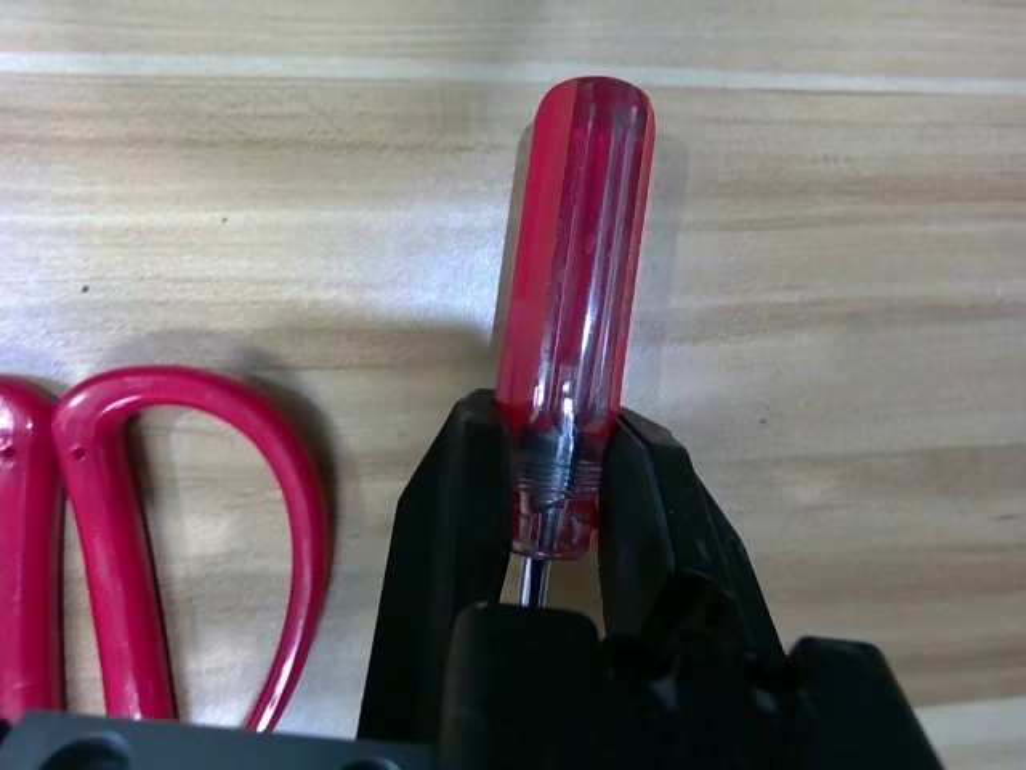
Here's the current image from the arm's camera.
Input: Could you work out the distance between the red-handled screwdriver and the red-handled scissors in metres?
Output: 0.091
Input: Could you tell me how long the red-handled screwdriver is in the real world in metres?
Output: 0.078
Input: The red-handled scissors is how far from the camera in metres?
Output: 0.111
